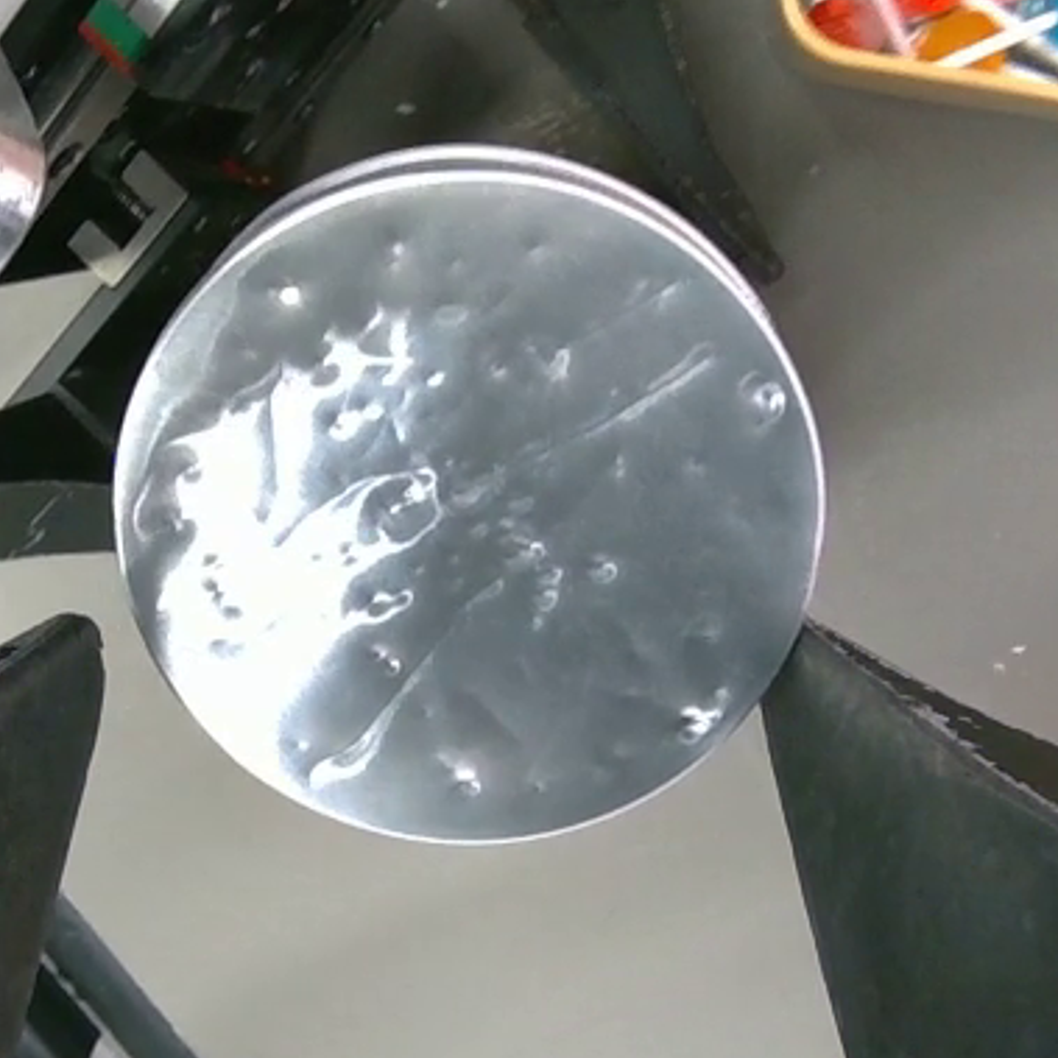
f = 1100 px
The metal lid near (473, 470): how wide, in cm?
8.4 centimetres

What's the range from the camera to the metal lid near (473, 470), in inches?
5.1 inches

